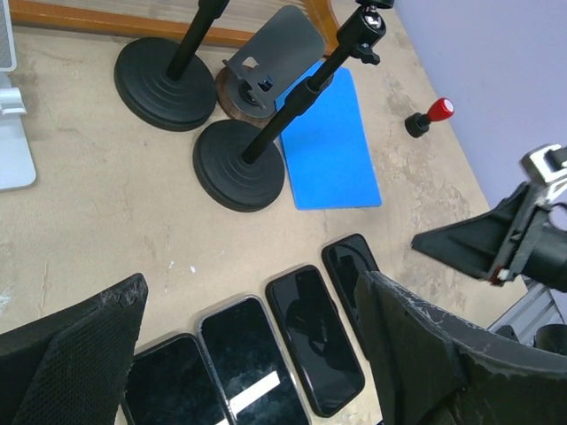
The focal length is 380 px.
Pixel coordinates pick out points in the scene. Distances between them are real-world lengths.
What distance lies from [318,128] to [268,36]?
15.4 centimetres

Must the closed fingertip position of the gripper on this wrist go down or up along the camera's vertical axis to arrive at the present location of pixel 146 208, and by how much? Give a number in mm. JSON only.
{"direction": "up", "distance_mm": 30}

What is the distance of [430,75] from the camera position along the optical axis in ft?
2.77

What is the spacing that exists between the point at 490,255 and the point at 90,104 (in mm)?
414

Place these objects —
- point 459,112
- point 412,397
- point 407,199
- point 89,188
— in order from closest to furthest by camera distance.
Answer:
point 412,397 → point 89,188 → point 407,199 → point 459,112

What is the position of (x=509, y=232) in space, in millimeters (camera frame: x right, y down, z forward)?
(212, 19, 356)

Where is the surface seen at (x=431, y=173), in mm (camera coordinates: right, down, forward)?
(258, -69, 670)

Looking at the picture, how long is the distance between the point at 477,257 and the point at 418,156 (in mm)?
325

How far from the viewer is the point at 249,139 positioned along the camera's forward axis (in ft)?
1.45

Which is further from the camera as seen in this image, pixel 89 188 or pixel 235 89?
pixel 235 89

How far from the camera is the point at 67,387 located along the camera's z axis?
0.295 feet

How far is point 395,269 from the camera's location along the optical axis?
53.2cm

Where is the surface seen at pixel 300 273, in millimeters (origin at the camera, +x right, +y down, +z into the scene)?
(19, 67, 424)

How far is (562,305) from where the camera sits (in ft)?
2.44

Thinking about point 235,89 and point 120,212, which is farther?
point 235,89

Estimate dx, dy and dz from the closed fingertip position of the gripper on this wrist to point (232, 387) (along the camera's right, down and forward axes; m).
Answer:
(-0.036, 0.131, 0.191)

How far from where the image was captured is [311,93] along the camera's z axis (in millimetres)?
324

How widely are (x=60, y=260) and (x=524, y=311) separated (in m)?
0.73

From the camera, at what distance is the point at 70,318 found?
0.316 ft

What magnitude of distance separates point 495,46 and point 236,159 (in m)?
0.62

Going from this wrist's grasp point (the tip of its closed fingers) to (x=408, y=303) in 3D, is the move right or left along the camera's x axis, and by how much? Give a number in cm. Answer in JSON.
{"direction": "right", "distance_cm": 4.7}

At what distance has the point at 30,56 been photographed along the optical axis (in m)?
0.35

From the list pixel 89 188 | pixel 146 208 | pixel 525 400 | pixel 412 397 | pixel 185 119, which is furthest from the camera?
pixel 185 119

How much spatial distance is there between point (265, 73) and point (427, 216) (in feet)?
1.17

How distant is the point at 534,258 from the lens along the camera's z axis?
0.37 m

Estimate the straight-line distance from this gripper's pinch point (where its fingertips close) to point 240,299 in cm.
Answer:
23.6

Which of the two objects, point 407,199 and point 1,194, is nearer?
point 1,194
